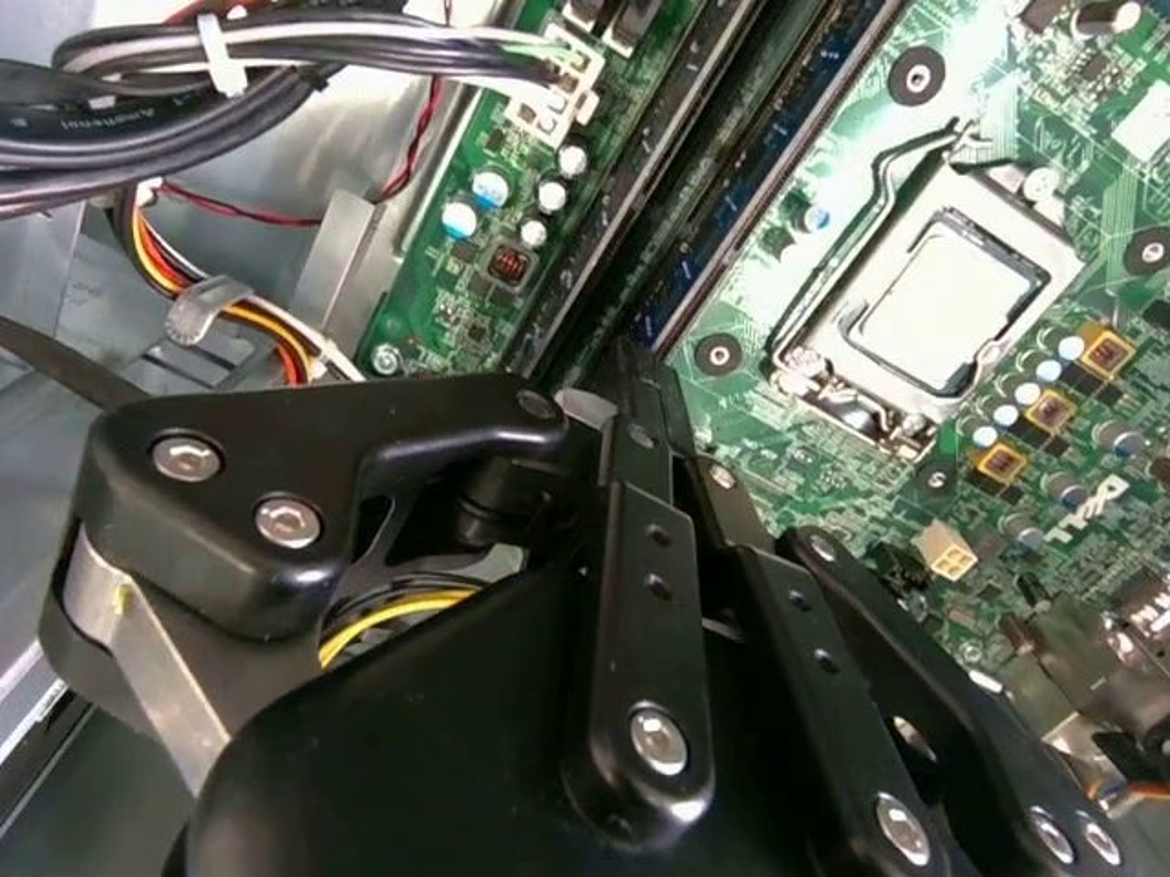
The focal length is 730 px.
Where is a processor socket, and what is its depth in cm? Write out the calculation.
Location: (900, 337)
Endpoints: (832, 419), (1015, 200)
Span in the image = √((1015 - 832)² + (419 - 200)²) = 285 px
Physical span ≈ 6.6 cm
Depth = focal length · physical span / span in the image = 730 · 6.6 / 285 = 16.9 cm
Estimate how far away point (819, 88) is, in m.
0.15
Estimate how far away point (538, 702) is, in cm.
7.1
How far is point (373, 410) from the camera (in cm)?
9.6
